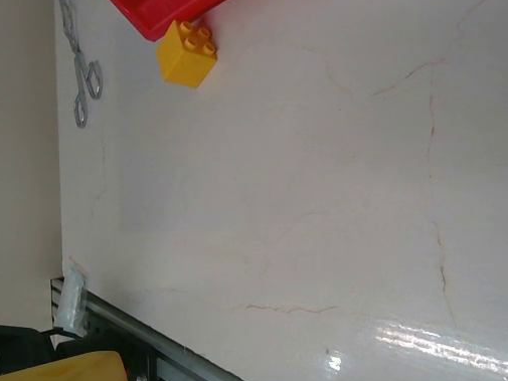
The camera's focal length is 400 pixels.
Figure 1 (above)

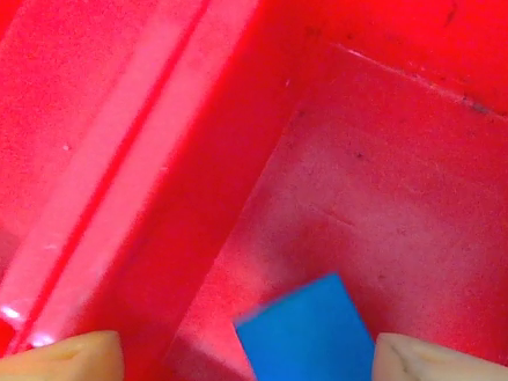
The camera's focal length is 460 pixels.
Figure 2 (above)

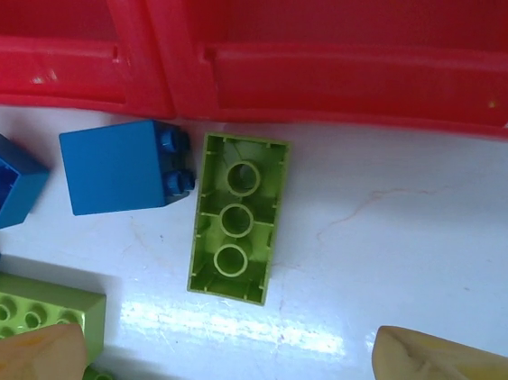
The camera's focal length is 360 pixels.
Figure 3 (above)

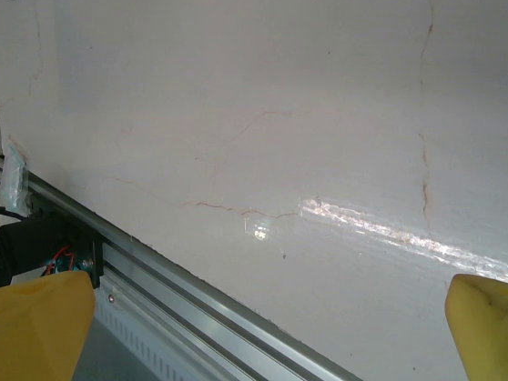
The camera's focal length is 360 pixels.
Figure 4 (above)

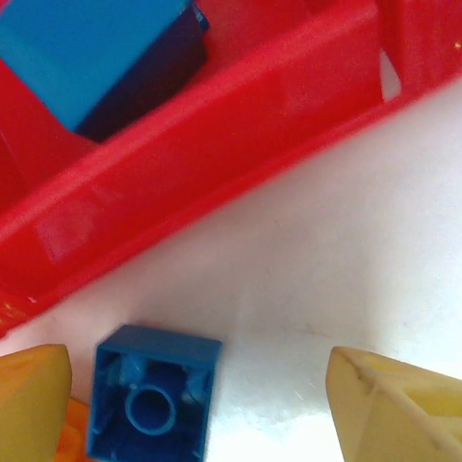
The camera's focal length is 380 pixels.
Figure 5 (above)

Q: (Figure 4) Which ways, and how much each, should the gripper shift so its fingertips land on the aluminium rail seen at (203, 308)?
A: left 5.4 cm / down 17.0 cm / forward 14.2 cm
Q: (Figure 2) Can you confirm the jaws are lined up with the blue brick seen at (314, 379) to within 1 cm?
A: nope
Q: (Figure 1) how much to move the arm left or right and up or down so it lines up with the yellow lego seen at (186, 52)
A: left 10.5 cm / up 5.9 cm
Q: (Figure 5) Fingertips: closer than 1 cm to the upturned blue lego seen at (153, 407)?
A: nope
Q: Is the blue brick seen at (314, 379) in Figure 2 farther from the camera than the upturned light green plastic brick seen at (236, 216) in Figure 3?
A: nope
